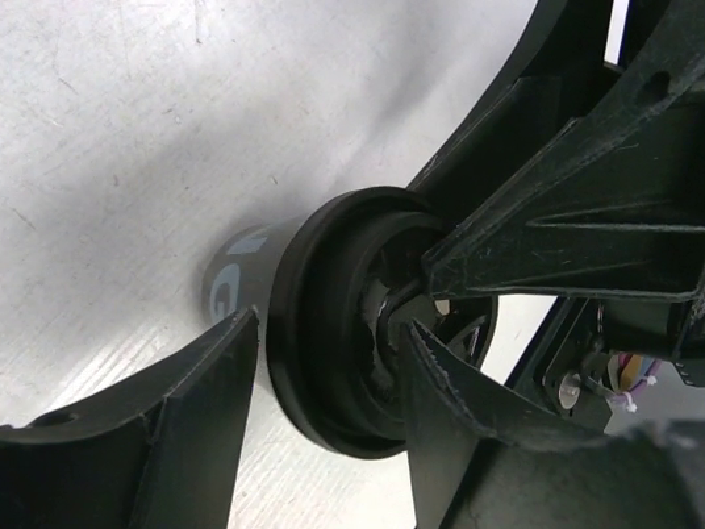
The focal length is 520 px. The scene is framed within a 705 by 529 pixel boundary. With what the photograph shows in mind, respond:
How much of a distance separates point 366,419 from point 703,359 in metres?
0.300

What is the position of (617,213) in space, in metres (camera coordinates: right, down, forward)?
(0.077, -0.015, 0.152)

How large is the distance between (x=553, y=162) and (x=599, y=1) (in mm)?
64

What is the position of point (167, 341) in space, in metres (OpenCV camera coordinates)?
(-0.080, 0.034, 0.223)

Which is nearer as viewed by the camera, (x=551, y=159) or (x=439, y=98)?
(x=551, y=159)

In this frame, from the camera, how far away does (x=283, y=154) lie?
25.0cm

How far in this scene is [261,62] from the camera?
0.240 metres

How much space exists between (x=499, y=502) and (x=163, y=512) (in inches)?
1.98

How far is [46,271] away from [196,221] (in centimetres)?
6.2

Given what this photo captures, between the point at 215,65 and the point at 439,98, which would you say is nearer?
the point at 215,65

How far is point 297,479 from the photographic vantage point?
0.884ft

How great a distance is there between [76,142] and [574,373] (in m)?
0.374

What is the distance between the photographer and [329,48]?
0.261m

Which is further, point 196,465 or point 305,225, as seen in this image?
point 305,225

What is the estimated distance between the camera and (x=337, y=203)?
159 millimetres

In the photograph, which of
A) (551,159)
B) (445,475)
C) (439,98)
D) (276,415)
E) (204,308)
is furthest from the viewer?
(439,98)

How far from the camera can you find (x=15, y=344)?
0.621 ft

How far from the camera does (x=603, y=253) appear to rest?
159 millimetres

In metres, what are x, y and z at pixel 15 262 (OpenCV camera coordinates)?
(-0.125, -0.001, 0.187)

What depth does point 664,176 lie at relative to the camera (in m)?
0.148

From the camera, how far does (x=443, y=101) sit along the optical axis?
310 millimetres

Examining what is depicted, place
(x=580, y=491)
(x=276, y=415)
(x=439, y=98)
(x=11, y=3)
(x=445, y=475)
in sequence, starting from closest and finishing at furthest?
(x=580, y=491) → (x=445, y=475) → (x=11, y=3) → (x=276, y=415) → (x=439, y=98)

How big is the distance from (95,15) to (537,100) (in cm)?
16.9
